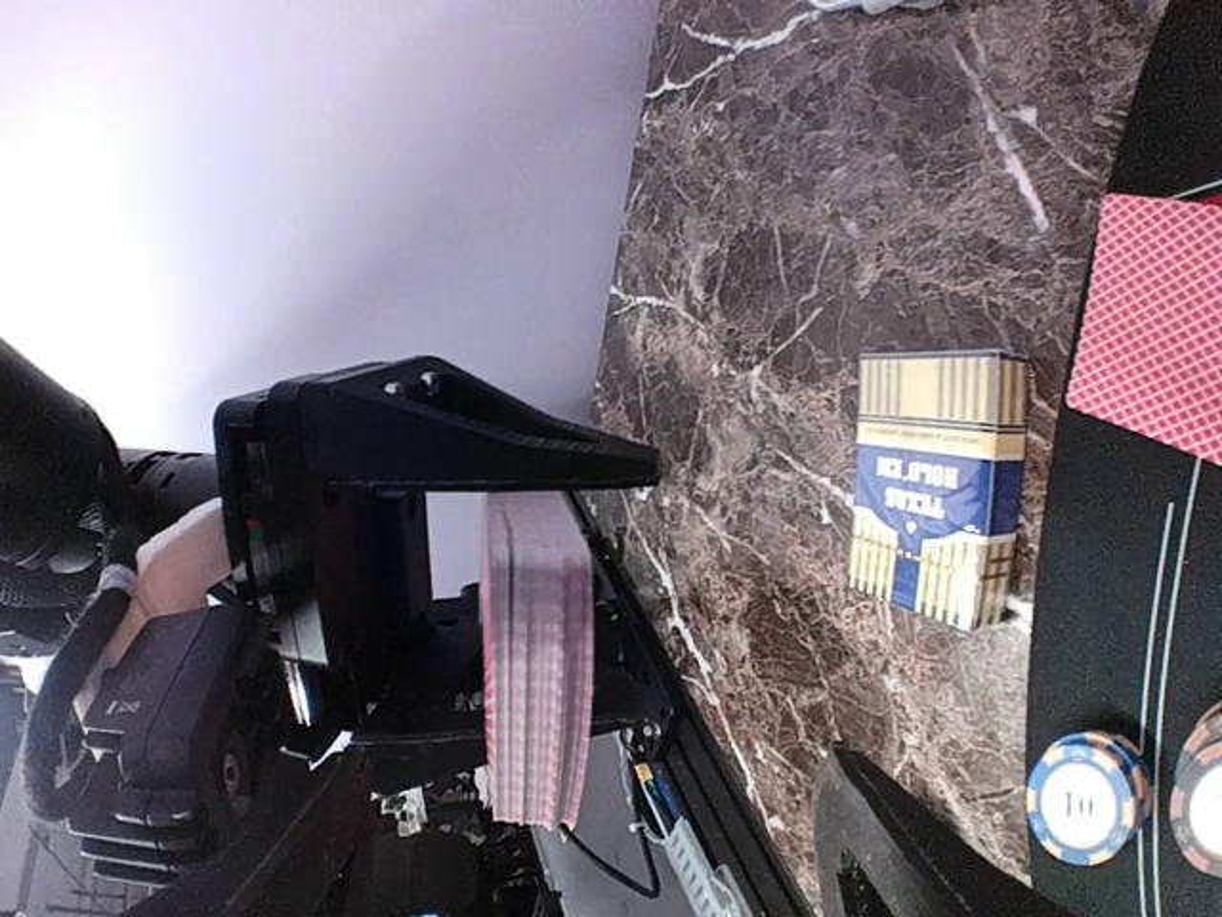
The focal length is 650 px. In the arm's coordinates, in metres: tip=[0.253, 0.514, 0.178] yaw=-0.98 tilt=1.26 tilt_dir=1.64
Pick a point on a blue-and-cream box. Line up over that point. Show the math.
Blue-and-cream box: pixel (940, 415)
Spot straight below the gripper: (595, 791)
Offset right in the picture: about -0.054 m (as if seen from straight overhead; perspective puts the point's pixel right of the landing spot)
Offset up in the picture: about 0.071 m
Picture right, in the arm's axes = (cos(yaw), sin(yaw)) = (cos(-0.98), sin(-0.98)) = (0.557, -0.830)
Picture up, in the arm's axes = (-sin(yaw), cos(yaw)) = (0.830, 0.557)
Move = offset right * picture right + offset up * picture up = -0.054 * (0.557, -0.830) + 0.071 * (0.830, 0.557) = (0.029, 0.084) m
Goal = tip + move = (0.253, 0.514) + (0.029, 0.084) = (0.282, 0.598) m
Distance to move = sqrt(0.029^2 + 0.084^2) = 0.089 m
Lined up already (within 0.02 m)? 0.089 >= 0.02, so no
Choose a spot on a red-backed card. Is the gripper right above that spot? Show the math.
Red-backed card: pixel (1148, 367)
Spot straight below the gripper: (595, 791)
Offset right in the picture: about 0.022 m
Offset up in the picture: about 0.076 m
Picture right, in the arm's axes = (cos(yaw), sin(yaw)) = (cos(-0.98), sin(-0.98)) = (0.557, -0.830)
Picture up, in the arm's axes = (-sin(yaw), cos(yaw)) = (0.830, 0.557)
Move = offset right * picture right + offset up * picture up = 0.022 * (0.557, -0.830) + 0.076 * (0.830, 0.557) = (0.075, 0.024) m
Goal = tip + move = (0.253, 0.514) + (0.075, 0.024) = (0.328, 0.538) m
Distance to move = sqrt(0.075^2 + 0.024^2) = 0.079 m
Lined up (within 0.02 m)? 0.079 >= 0.02, so no
